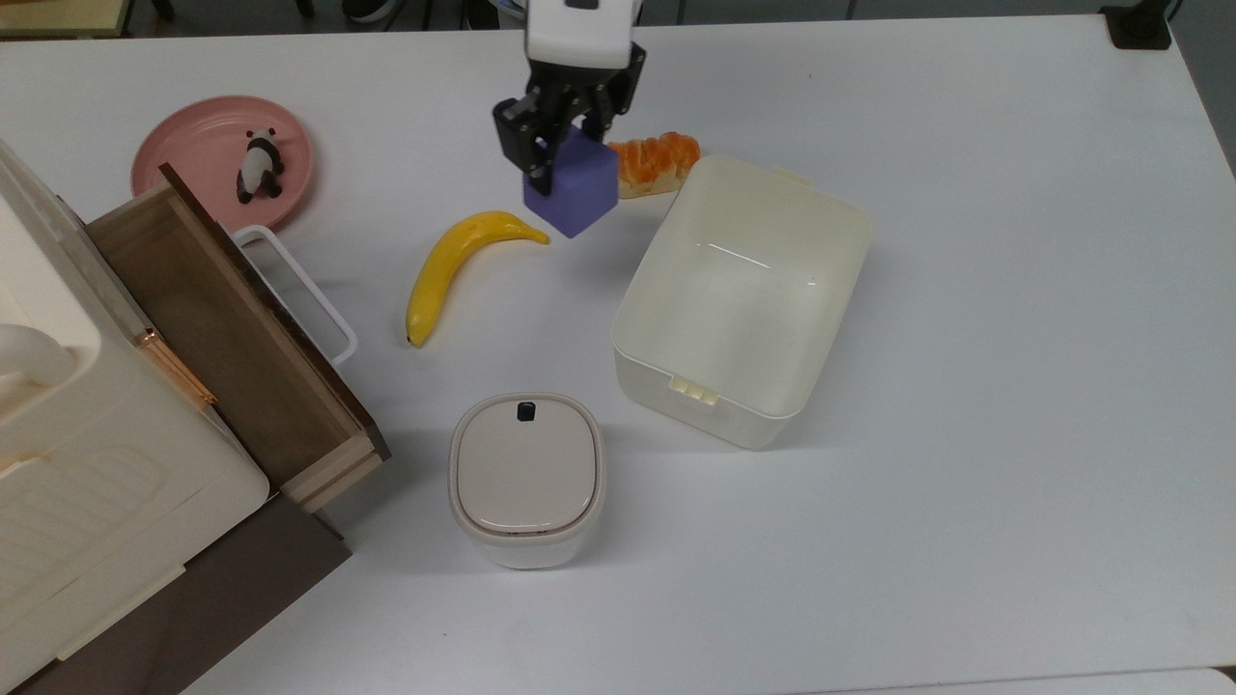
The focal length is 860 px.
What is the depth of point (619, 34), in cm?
52.3
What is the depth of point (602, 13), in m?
0.52
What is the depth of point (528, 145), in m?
0.65
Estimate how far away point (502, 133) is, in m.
0.64
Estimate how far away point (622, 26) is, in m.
0.53
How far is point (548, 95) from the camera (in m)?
0.62
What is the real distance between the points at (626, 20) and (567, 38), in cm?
3.9
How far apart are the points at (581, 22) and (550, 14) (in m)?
0.02
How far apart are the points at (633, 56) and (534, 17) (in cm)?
16.9
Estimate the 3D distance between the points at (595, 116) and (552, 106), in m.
0.07
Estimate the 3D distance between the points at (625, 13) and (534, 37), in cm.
5.8
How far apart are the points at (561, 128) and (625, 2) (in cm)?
14.2
